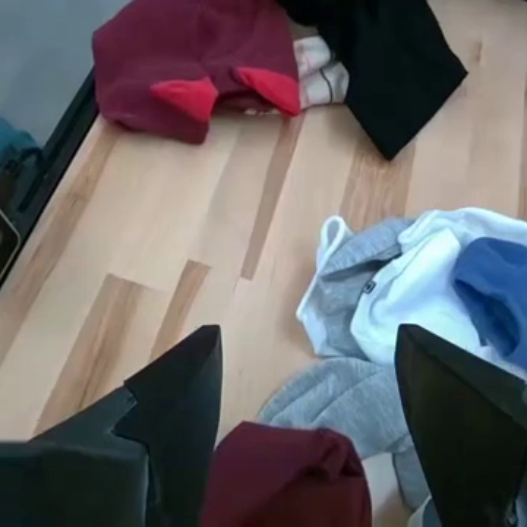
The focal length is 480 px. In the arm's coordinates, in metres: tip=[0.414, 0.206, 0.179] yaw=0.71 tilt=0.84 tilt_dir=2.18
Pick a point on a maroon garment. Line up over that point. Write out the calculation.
Maroon garment: pixel (284, 476)
Going straight down, the gripper lands at: (249, 430)
Error right in the image ≈ 0.015 m
Error up in the image ≈ -0.021 m
Image right, in the arm's axes = (cos(yaw), sin(yaw)) = (cos(0.71), sin(0.71)) = (0.758, 0.652)
Image up, in the arm's axes = (-sin(yaw), cos(yaw)) = (-0.652, 0.758)
Move = error right × image right + error up × image up = 0.015 × (0.758, 0.652) + (-0.021) × (-0.652, 0.758) = (0.025, -0.006) m
New position = tip + move = (0.414, 0.206) + (0.025, -0.006) = (0.439, 0.200) m
Length of the move = √(0.025² + (-0.006)²) = 0.026 m
Lined up before the move (within 0.02 m)? 0.026 ≥ 0.02, so no
